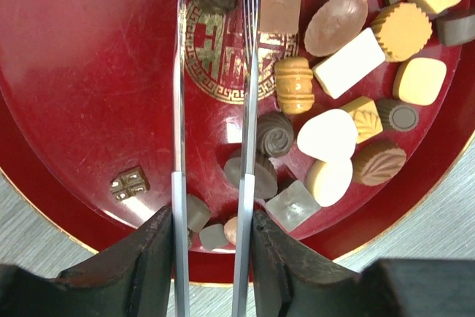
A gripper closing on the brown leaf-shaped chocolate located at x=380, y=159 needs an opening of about 34 mm.
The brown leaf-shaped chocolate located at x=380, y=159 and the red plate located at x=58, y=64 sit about 202 mm from each other.
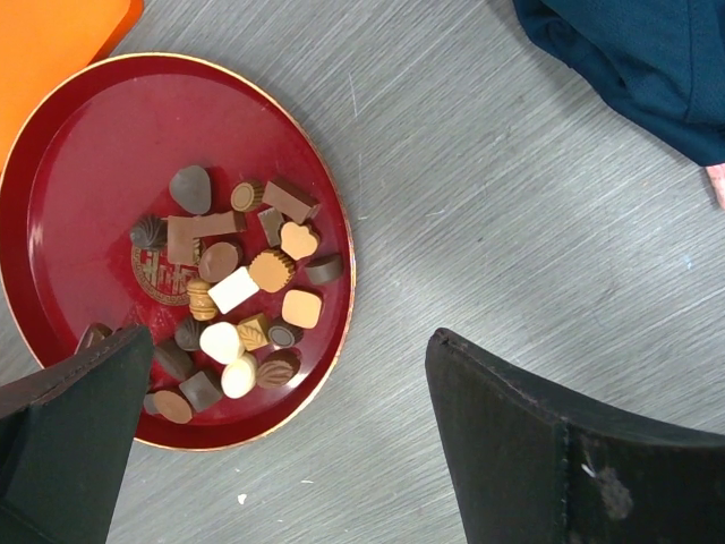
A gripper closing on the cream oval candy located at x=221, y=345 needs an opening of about 32 mm.
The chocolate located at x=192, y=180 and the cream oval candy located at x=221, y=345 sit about 122 mm from each other.
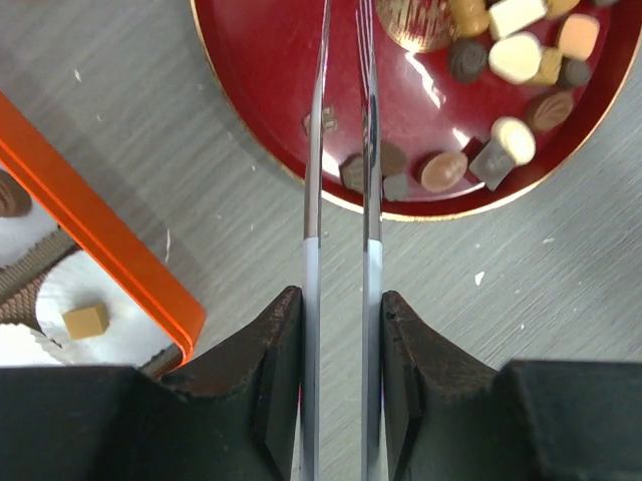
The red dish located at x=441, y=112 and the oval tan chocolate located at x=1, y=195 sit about 298 mm from each other.
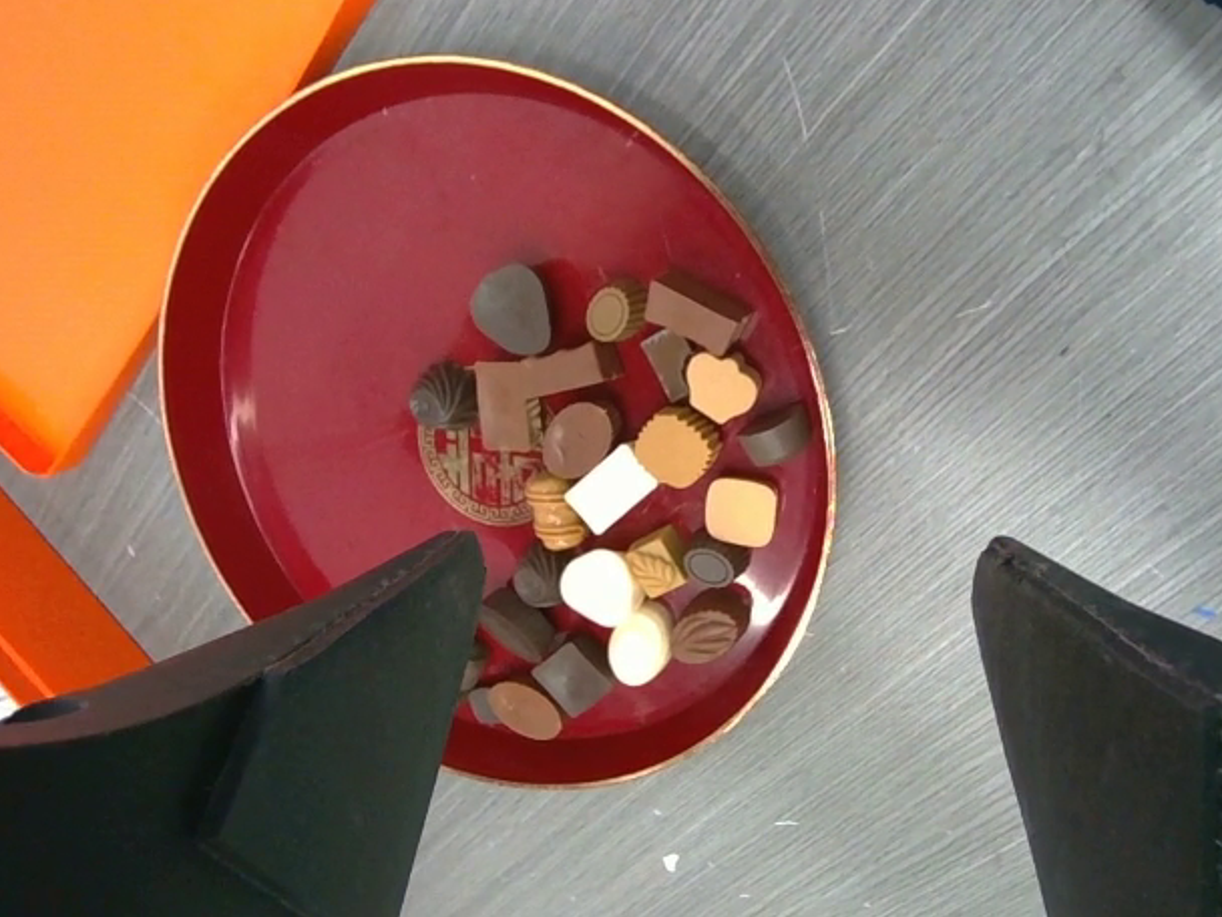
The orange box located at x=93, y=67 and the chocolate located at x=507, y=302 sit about 226 mm from each other.
